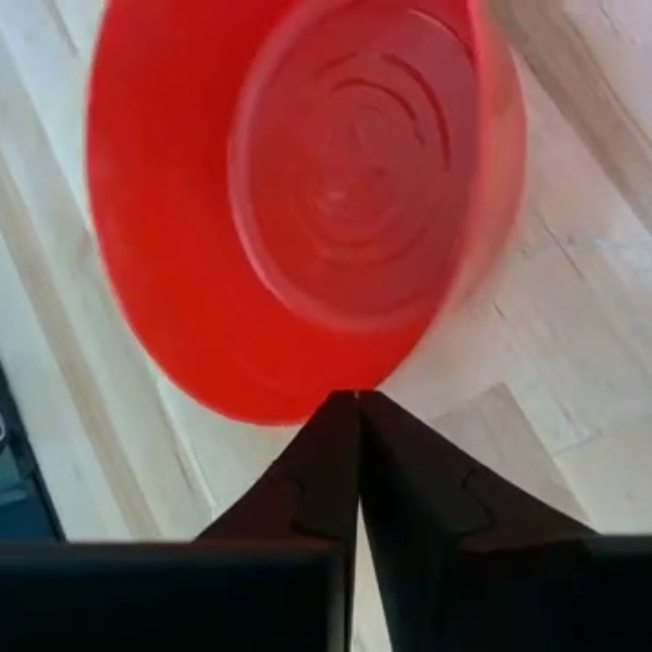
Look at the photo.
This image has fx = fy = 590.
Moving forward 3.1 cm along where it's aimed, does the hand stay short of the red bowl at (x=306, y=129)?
Yes
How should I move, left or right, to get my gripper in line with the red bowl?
Left
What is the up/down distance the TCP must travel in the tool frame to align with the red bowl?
4.9 cm up
